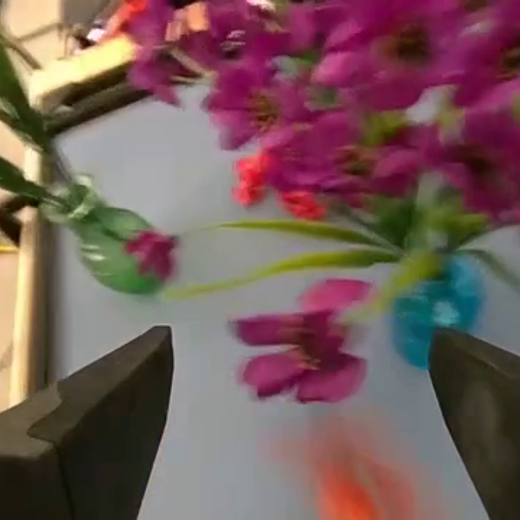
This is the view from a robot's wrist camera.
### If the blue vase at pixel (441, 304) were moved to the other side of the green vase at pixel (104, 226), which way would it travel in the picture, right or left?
Left

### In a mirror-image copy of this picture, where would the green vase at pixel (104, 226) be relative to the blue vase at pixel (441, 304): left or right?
Right

